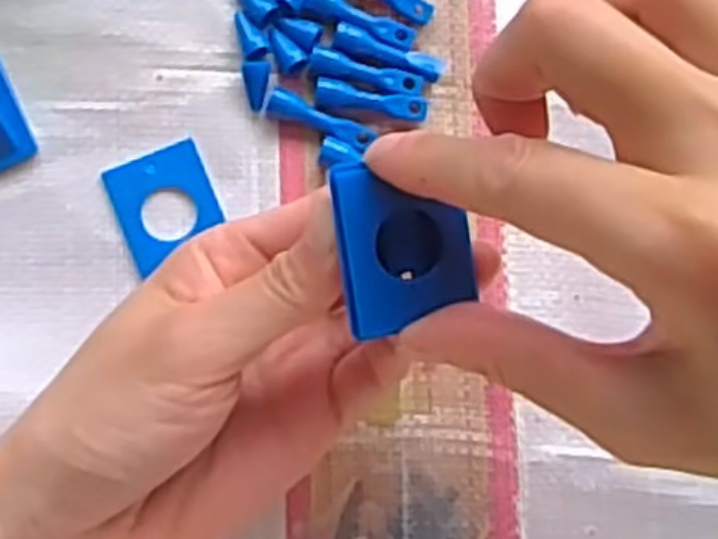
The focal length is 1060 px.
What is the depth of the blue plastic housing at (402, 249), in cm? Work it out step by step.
Edge pixels: (357, 155), (383, 341)
Real size ≈ 4.7 cm
Size in pixels = sqrt((383 - 357)^2 + (341 - 155)^2) = 188 px
Distance = focal length * real size / size in pixels = 1060 * 4.7 / 188 = 26.5 cm
